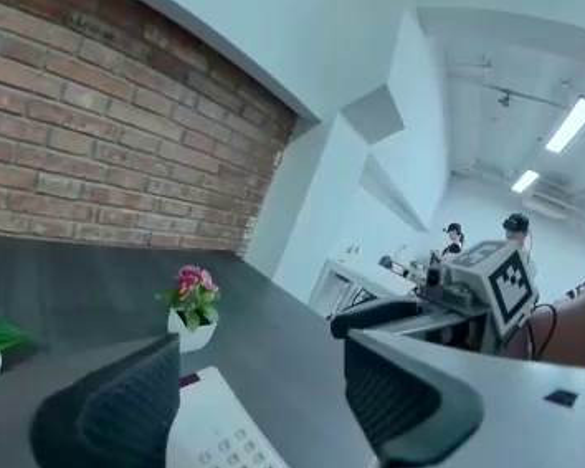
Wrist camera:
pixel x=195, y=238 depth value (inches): 34.6
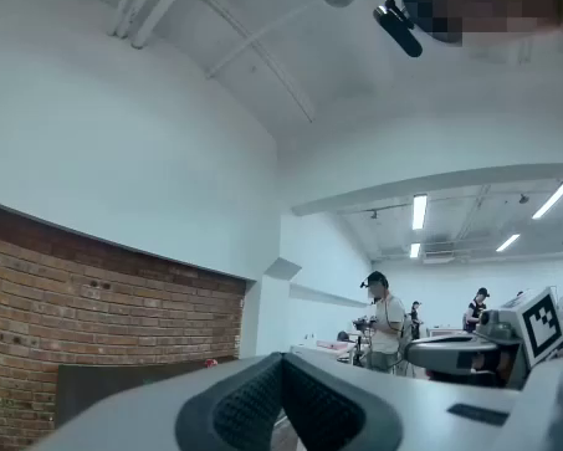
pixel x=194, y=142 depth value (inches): 50.0
